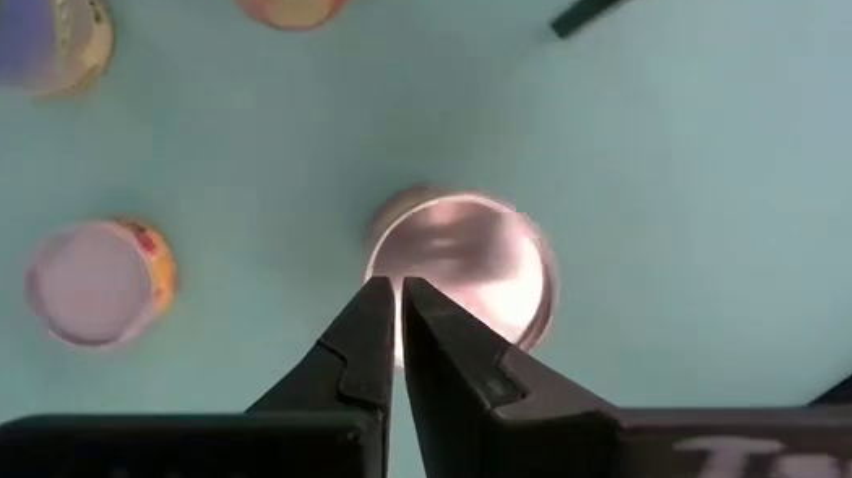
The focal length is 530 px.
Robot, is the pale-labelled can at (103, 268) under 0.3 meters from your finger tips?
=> Yep.
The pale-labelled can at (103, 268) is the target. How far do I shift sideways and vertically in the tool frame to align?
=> 0.134 meters left, 0.058 meters down.
